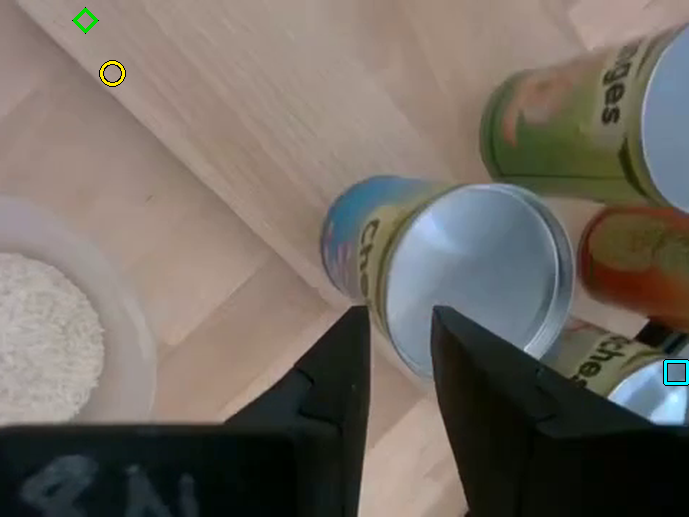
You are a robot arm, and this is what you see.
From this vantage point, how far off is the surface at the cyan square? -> Maybe 18.3 cm.
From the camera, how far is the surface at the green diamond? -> Its depth is about 18.9 cm.
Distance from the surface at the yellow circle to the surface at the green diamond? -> Roughly 2.2 cm.
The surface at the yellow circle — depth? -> Approximately 19.5 cm.
